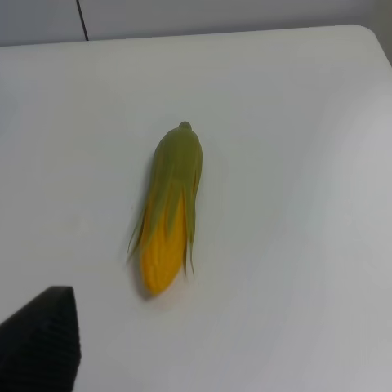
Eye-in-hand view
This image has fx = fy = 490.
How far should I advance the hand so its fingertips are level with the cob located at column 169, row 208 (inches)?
~11.6 inches

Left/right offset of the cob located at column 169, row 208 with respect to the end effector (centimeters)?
5.5 centimeters to the left

